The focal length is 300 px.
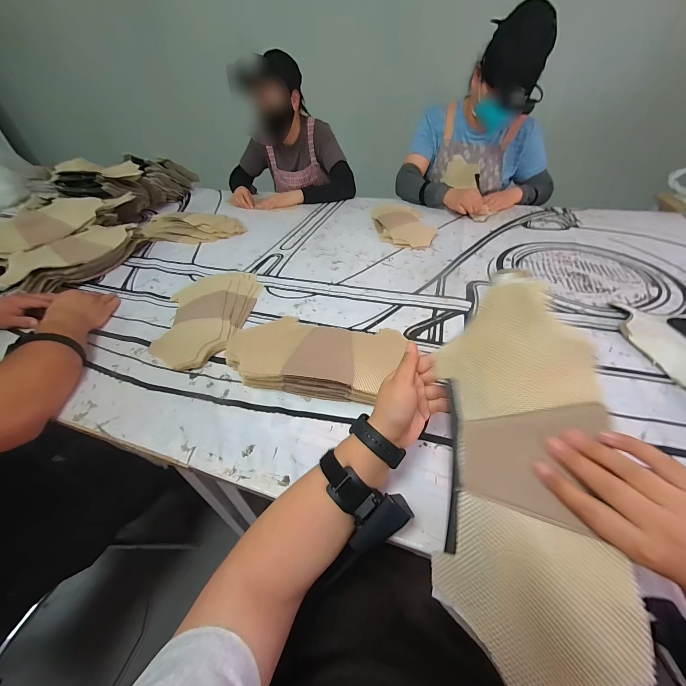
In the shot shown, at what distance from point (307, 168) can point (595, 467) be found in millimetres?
1409

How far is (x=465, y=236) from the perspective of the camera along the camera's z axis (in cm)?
92.0

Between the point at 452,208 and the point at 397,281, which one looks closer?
the point at 397,281

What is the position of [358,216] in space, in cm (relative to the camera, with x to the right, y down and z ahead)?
(5.7, -46.8, 109.6)

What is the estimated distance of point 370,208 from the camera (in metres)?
1.148

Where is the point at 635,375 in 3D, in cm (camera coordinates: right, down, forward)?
(49.1, 5.5, 49.9)

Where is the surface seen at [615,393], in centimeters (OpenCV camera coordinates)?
(42.7, 7.9, 46.7)

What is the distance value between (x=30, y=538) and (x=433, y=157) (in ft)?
5.114

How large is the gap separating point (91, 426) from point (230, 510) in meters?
0.258

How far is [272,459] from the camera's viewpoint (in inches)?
16.34

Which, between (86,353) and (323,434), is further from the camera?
(86,353)

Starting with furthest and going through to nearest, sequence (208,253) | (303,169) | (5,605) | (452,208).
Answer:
1. (303,169)
2. (452,208)
3. (208,253)
4. (5,605)

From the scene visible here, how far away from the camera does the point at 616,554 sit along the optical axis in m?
0.228

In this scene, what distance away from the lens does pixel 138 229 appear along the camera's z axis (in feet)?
3.174

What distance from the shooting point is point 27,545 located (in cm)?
54.0

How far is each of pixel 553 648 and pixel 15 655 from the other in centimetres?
108.8

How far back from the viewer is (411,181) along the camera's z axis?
1199 mm

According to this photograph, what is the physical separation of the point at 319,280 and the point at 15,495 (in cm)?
70.0

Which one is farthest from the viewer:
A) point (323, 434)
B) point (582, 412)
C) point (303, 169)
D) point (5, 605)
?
point (303, 169)

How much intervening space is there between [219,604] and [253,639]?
1.77 inches

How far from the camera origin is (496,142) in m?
1.095

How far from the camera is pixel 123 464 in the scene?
65.2cm

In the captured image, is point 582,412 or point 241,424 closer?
point 582,412
